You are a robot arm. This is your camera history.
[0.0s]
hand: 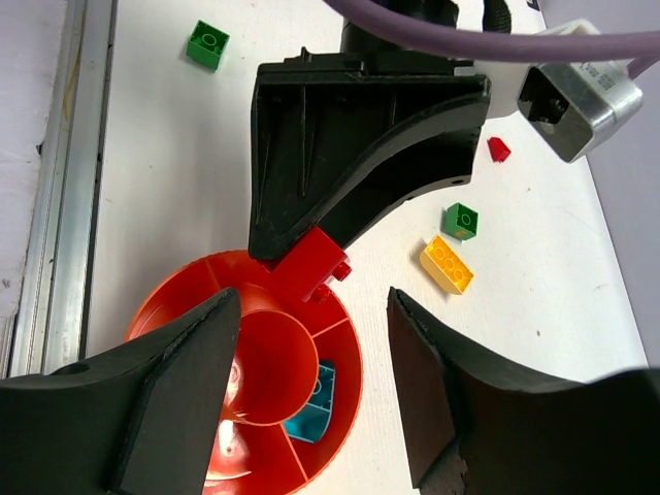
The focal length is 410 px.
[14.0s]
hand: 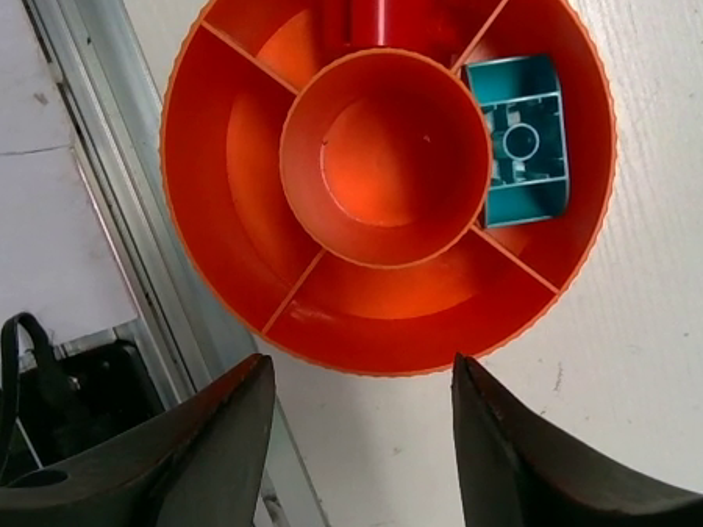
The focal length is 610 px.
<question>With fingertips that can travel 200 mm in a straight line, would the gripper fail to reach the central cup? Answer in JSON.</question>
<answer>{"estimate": false}</answer>
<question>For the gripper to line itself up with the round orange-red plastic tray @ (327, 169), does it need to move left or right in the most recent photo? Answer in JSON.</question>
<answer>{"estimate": "left"}</answer>
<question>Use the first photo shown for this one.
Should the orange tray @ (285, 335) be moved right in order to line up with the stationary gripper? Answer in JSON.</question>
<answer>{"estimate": true}</answer>
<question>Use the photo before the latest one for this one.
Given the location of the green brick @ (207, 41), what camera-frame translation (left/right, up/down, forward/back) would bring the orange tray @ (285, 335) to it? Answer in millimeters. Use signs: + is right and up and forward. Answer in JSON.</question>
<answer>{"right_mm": -94, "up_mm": 258, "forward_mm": 155}</answer>
